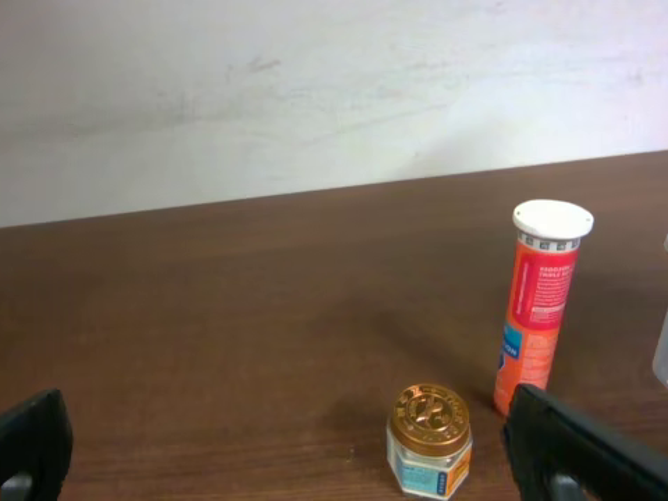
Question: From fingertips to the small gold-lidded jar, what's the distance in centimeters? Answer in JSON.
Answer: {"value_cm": 15.3}

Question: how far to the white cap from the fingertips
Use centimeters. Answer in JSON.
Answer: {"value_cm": 18.4}

